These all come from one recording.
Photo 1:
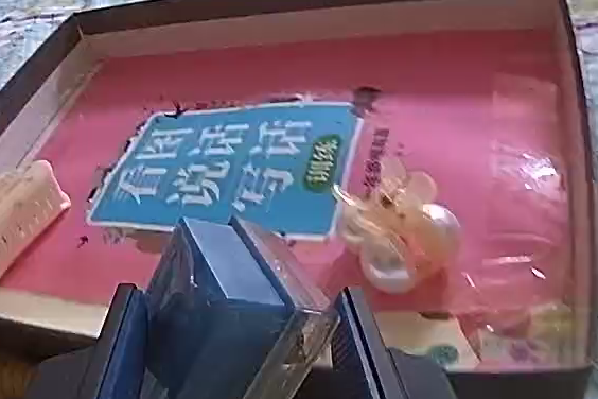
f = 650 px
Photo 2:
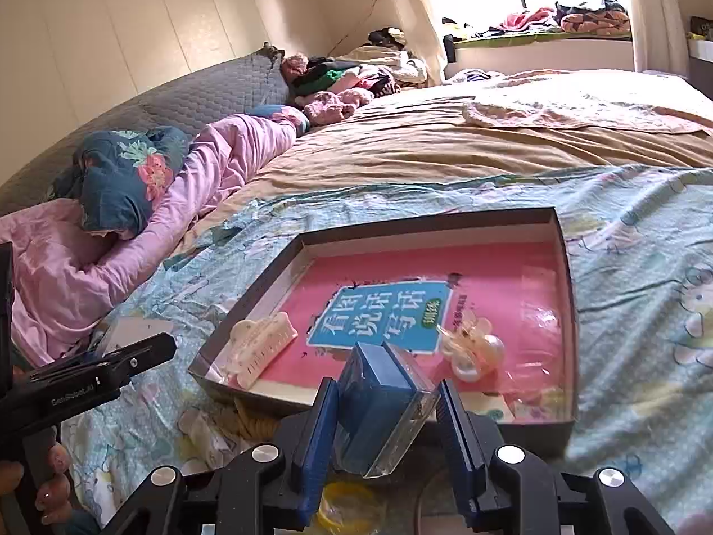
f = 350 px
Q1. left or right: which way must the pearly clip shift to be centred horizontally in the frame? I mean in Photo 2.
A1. left

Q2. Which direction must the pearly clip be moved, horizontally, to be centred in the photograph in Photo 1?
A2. left

